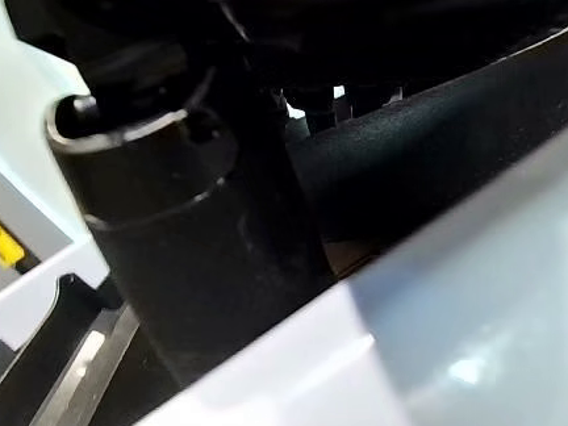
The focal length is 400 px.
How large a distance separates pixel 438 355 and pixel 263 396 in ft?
0.084

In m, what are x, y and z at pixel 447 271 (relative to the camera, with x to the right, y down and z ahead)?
(0.024, 0.009, 0.056)

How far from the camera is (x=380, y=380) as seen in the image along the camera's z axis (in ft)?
0.178

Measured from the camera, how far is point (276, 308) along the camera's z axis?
0.067 metres

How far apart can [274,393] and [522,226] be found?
4.3 centimetres

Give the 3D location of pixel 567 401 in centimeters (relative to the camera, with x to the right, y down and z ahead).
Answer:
(4.6, 3.1, 6.0)

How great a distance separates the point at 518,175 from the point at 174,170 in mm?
53

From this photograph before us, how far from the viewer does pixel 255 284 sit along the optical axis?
0.213 feet

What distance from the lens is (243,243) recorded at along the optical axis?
6.3cm

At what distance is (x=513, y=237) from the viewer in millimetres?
55

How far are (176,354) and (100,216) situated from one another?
0.027 meters

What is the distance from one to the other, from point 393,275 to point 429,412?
0.066ft

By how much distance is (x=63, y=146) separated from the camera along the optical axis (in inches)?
2.34

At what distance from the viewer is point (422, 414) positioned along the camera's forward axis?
2.14 inches

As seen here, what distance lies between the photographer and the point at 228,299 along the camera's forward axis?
65 mm

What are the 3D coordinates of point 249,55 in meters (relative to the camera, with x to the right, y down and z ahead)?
(-0.005, -0.024, 0.062)

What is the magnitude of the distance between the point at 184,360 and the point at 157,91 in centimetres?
4.5

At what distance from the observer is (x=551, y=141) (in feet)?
0.200
